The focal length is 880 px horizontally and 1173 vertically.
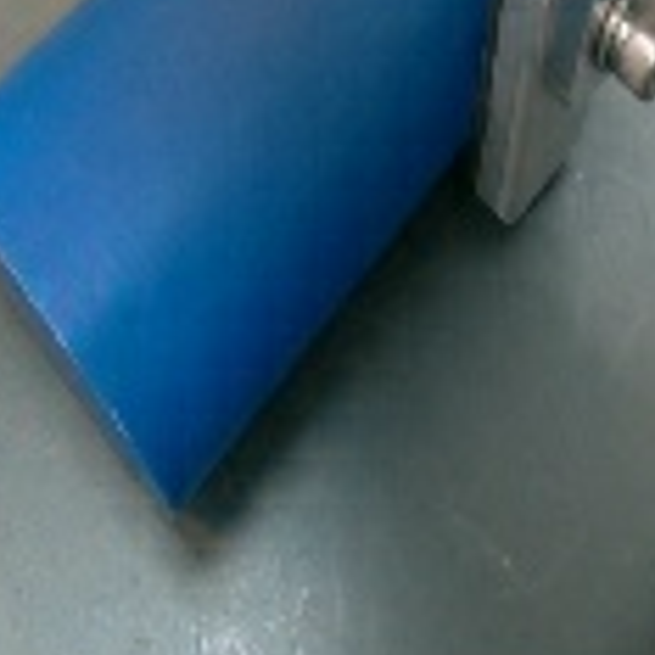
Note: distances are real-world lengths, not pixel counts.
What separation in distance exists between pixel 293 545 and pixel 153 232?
0.126 ft

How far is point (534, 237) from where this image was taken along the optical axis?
0.451 feet

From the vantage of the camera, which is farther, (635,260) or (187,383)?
(635,260)

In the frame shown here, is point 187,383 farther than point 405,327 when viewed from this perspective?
No

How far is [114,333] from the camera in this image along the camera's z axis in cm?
10.8

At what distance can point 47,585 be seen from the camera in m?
0.123

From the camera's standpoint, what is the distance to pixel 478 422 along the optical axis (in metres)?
0.128

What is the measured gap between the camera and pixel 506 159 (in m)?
0.131

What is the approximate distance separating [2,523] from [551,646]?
0.249 ft

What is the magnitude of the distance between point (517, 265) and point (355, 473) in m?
0.036

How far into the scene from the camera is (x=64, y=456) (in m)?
0.129

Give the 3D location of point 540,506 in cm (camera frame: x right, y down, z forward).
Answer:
(3.0, 1.8, 12.4)

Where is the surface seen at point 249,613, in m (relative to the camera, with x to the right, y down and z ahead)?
(-0.010, 0.028, 0.121)

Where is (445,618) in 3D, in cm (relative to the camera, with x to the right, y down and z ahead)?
(1.6, 2.9, 12.0)

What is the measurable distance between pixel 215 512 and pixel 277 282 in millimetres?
27

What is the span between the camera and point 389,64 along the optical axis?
0.393 feet

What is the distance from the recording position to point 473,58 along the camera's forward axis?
0.126m

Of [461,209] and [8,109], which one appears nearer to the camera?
[8,109]

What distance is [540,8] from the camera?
0.109 m

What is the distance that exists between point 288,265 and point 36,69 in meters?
0.041
